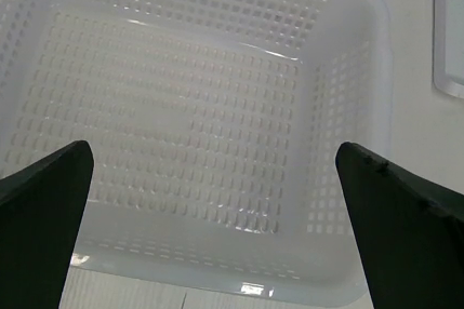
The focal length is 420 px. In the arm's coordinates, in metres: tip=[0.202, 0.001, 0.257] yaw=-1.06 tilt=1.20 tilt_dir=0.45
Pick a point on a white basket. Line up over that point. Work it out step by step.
White basket: pixel (215, 69)
Going straight down, the gripper lands at: (178, 210)
Gap right in the image ≈ 0.031 m
Gap up in the image ≈ 0.140 m
Image right, in the arm's axes = (cos(yaw), sin(yaw)) = (cos(-1.06), sin(-1.06)) = (0.489, -0.872)
Image up, in the arm's axes = (-sin(yaw), cos(yaw)) = (0.872, 0.489)
Move = gap right × image right + gap up × image up = 0.031 × (0.489, -0.872) + 0.140 × (0.872, 0.489) = (0.137, 0.041) m
Goal = tip + move = (0.202, 0.001) + (0.137, 0.041) = (0.339, 0.042) m
Length of the move = √(0.137² + 0.041²) = 0.143 m
Already lined up (within 0.02 m)? 0.143 ≥ 0.02, so no
